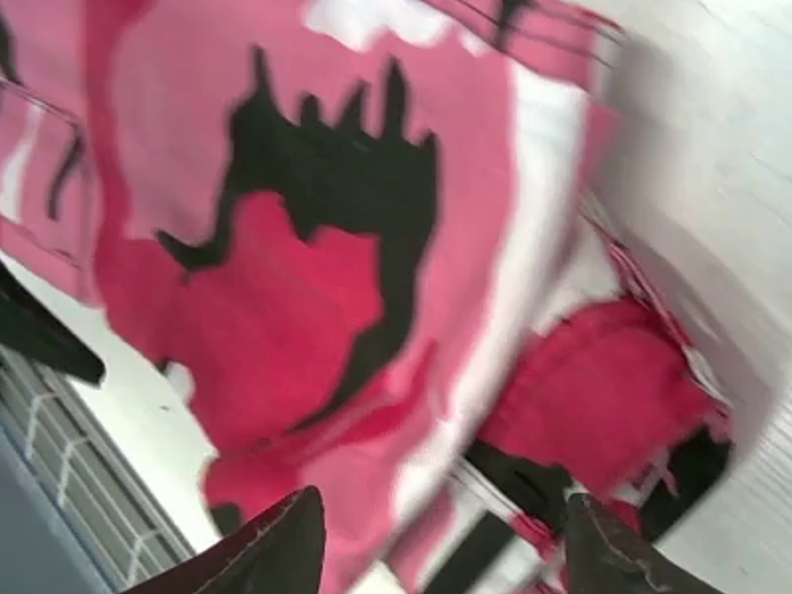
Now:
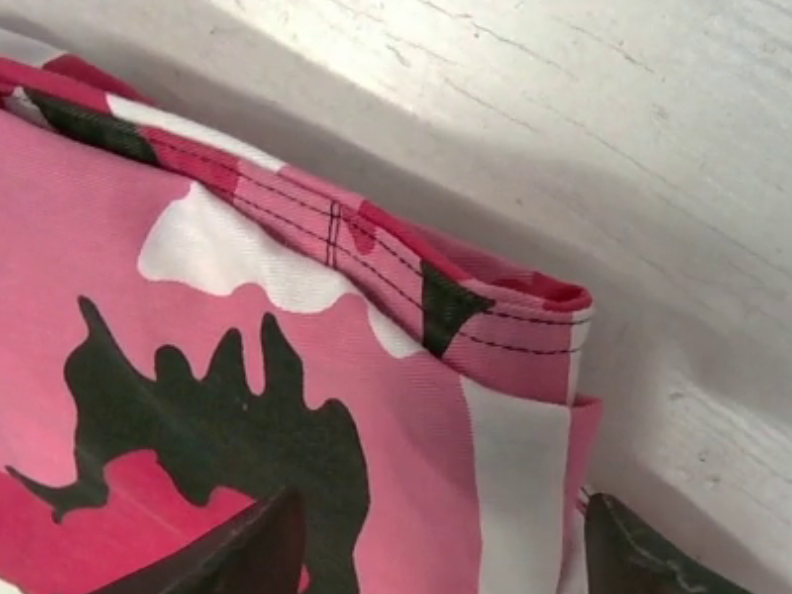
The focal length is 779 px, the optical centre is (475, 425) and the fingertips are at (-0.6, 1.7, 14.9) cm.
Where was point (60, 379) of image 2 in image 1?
[220, 127]
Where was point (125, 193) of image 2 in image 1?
out of view
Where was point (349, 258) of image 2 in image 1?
[457, 2]
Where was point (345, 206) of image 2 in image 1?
out of view
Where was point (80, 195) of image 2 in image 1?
out of view
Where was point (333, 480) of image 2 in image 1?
[415, 206]
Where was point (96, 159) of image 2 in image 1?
out of view
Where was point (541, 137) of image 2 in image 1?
out of view
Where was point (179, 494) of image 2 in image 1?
[292, 233]
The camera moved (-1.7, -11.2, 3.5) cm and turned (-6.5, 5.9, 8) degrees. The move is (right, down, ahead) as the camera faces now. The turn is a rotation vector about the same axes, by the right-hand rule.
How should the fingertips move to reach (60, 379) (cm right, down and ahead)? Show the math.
Match in image 1: (220, 127)
Lens distortion: small
Corrected for the turn = (220, 127) rotated by (6.5, -5.9, -8) degrees = (62, 54)
Disparity in y = 54 - 379 = -325 px
Pixels from centre = 54 - 425 = -371 px
Depth = (focal length * move down - pixels from centre * move ahead) / disparity = (779 * (-11.2) - (-371) * 3.5) / (-325) = (-8724.8 - (-1298.5)) / (-325) = -7426.3 / (-325) = 22.9 cm
Right of the camera ≈ -12.4 cm
Down from the camera ≈ -1.4 cm
Offset = (right, down, depth) - fingertips = (-12.4, -1.4, 22.9) - (-0.6, 1.7, 14.9) = (-11.8, -3.1, 8.0) cm
Would closing now pinch that exact spot? no
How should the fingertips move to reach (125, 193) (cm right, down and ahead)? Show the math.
Match in image 1: out of view, so can't triangulate
Estimated depth ≈ 17.7 cm
Right of the camera = (x - centre x) * depth / focal length = (125 - 475) * 17.7 / 779 = -8.0 cm
Down from the camera = (y - centre y) * depth / focal length = (193 - 425) * 17.7 / 779 = -5.3 cm
Offset = (right, down, depth) - fingertips = (-8.0, -5.3, 17.7) - (-0.6, 1.7, 14.9) = (-7.4, -7.0, 2.8) cm
Would closing now pinch that exact spot? no
